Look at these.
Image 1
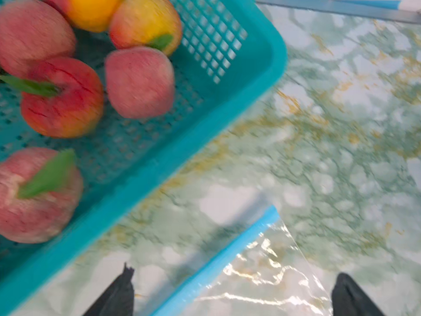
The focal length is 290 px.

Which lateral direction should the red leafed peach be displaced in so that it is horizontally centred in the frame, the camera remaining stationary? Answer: right
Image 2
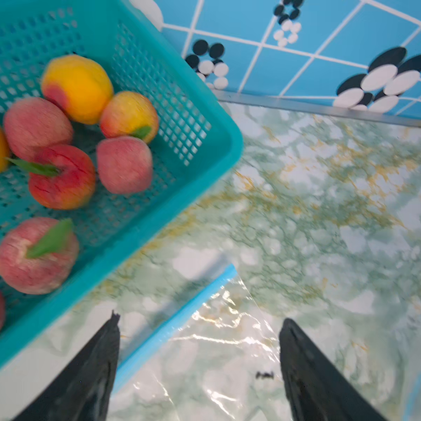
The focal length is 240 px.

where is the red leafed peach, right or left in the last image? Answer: left
